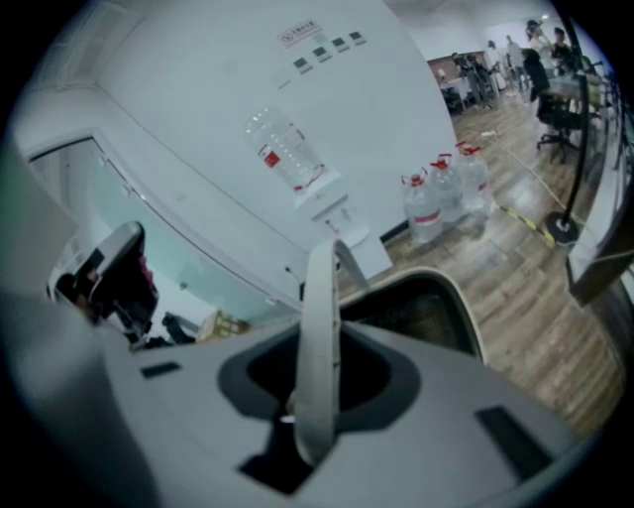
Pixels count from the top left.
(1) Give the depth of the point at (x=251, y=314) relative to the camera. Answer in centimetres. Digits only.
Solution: 148.2
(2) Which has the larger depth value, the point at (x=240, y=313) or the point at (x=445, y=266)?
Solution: point at (x=240, y=313)
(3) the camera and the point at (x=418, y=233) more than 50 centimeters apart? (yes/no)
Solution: Yes.
